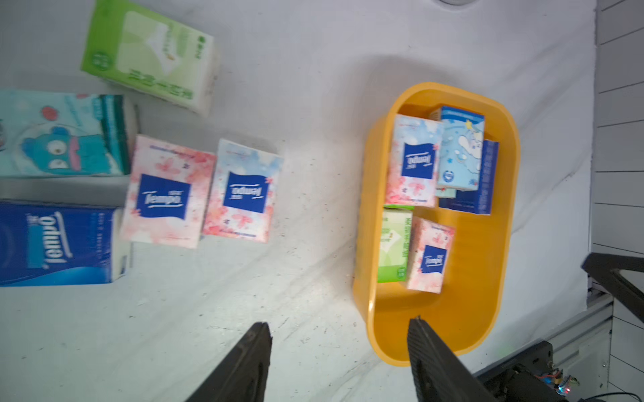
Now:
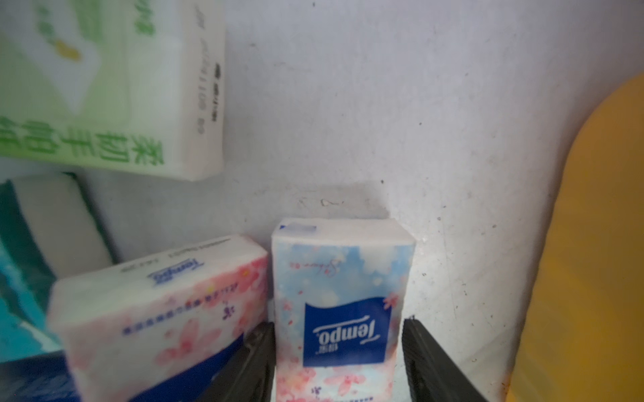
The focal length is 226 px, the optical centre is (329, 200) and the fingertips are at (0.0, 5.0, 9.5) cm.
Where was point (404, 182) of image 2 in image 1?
[294, 143]
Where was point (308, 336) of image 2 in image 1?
[228, 188]
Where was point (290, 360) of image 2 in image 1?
[216, 200]
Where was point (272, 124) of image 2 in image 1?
[234, 104]
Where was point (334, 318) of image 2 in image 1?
[242, 181]
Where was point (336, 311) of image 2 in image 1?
[243, 177]
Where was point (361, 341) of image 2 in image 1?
[253, 197]
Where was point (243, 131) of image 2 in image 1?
[220, 103]
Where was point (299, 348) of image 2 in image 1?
[222, 194]
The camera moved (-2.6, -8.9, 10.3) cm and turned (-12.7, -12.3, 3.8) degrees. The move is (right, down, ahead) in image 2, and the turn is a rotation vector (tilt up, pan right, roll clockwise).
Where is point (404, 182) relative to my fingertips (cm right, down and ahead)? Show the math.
In image 1: (294, 143)
Lens distortion: small
Without the rotation = (294, 143) rotated by (12.7, 12.3, -3.8) degrees = (336, 88)
Disparity in y = 88 - 182 = -94 px
Pixels from centre = 88 - 200 = -112 px
Depth = (focal length * move down - pixels from centre * move ahead) / disparity = (226 * (-8.9) - (-112) * 10.3) / (-94) = (-2011.4 - (-1153.6)) / (-94) = -857.8 / (-94) = 9.1 cm
Right of the camera = (x - centre x) * depth / focal length = (404 - 329) * 9.1 / 226 = 3.0 cm
Down from the camera = (y - centre y) * depth / focal length = (182 - 200) * 9.1 / 226 = -0.7 cm
From the fingertips = (right, down, depth) - fingertips = (3.0, -0.7, 9.1) - (0.0, 5.0, 9.5) = (3.0, -5.7, -0.4) cm
Is that point where the fingertips would close? no
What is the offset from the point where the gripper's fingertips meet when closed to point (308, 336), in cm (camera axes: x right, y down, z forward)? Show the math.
In image 1: (228, 188)
Lens distortion: small
Without the rotation = (228, 188) rotated by (12.7, 12.3, -3.8) degrees = (278, 144)
Disparity in y = 144 - 336 = -192 px
Pixels from centre = 144 - 200 = -56 px
Depth = (focal length * move down - pixels from centre * move ahead) / disparity = (226 * (-8.9) - (-56) * 10.3) / (-192) = (-2011.4 - (-576.8)) / (-192) = -1434.6 / (-192) = 7.5 cm
Right of the camera ≈ -0.7 cm
Down from the camera ≈ 4.2 cm
From the fingertips = (right, down, depth) - fingertips = (-0.7, 4.2, 7.5) - (0.0, 5.0, 9.5) = (-0.7, -0.8, -2.0) cm
Is that point where the fingertips would close? maybe
